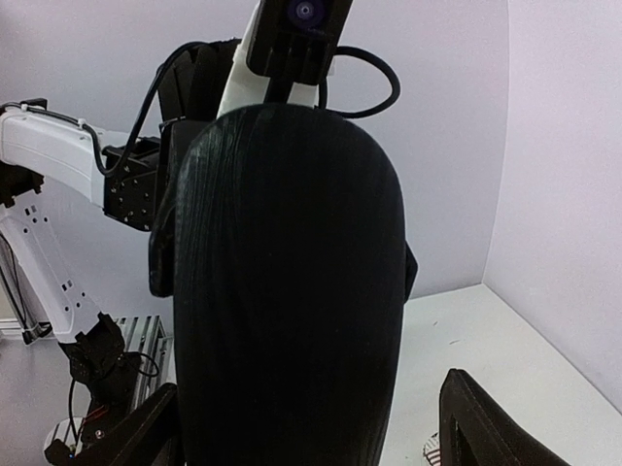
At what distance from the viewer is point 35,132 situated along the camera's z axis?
23.9 centimetres

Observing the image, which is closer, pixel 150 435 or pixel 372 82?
pixel 150 435

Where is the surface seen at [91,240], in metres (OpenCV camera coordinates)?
(-0.394, 0.012, 0.536)

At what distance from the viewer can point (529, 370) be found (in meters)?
0.46

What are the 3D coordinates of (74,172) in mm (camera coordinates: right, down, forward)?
(-203, -54, 244)

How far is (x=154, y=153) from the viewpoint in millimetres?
238

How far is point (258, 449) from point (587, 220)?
62.8 centimetres

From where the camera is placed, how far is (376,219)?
7.3cm

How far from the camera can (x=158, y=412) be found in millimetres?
75

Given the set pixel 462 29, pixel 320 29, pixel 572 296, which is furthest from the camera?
pixel 462 29

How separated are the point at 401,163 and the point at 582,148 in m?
0.34

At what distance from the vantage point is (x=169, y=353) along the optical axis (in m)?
0.56

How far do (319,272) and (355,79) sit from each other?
52.8 centimetres

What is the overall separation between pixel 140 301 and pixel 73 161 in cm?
42.9

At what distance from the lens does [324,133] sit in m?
0.07

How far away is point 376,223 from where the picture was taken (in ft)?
0.24

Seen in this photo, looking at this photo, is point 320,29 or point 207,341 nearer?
point 207,341

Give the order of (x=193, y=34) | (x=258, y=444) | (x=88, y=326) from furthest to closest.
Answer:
(x=193, y=34) > (x=88, y=326) > (x=258, y=444)

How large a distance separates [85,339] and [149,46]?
435mm

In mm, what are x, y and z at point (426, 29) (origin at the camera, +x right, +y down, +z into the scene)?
(221, -370, 500)

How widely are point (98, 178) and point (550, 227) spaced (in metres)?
0.71

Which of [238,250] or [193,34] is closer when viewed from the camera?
[238,250]

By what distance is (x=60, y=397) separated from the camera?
417 millimetres
